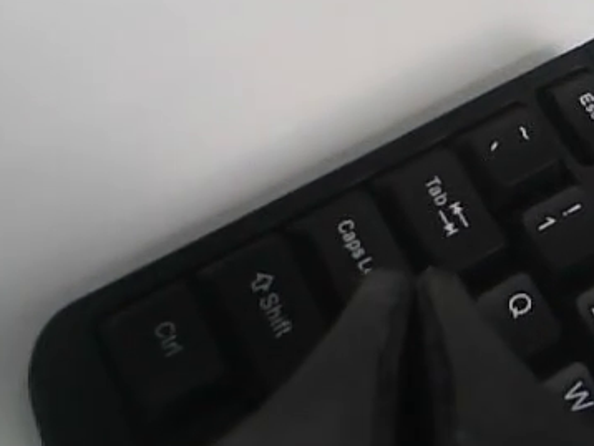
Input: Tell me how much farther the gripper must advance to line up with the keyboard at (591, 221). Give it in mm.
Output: 45
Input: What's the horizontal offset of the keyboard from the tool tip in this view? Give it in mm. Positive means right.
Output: 37
